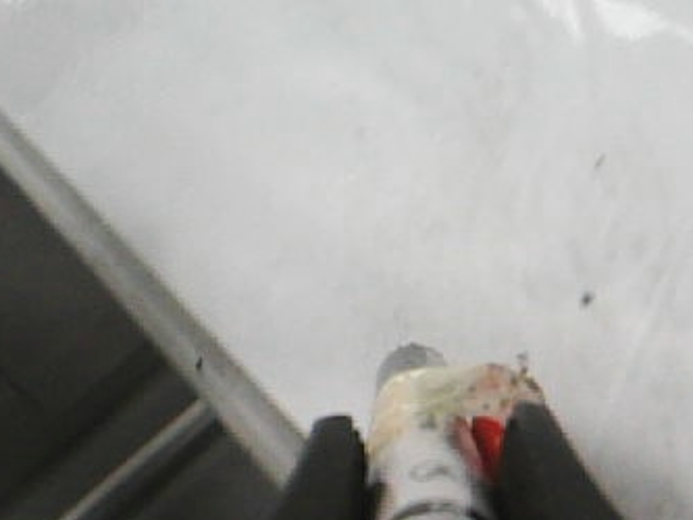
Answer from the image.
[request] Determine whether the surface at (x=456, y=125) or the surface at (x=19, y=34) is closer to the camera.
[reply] The surface at (x=456, y=125).
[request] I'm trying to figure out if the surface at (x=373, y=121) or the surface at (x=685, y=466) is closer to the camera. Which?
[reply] The surface at (x=685, y=466).
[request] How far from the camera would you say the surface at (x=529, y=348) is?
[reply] 26.7 centimetres.
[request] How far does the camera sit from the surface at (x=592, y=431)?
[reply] 25.5 centimetres.
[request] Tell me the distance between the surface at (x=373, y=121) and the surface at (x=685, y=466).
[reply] 13.4 centimetres.
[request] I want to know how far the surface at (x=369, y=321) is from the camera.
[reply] 31.2 centimetres.
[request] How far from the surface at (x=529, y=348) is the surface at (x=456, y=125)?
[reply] 6.5 centimetres.
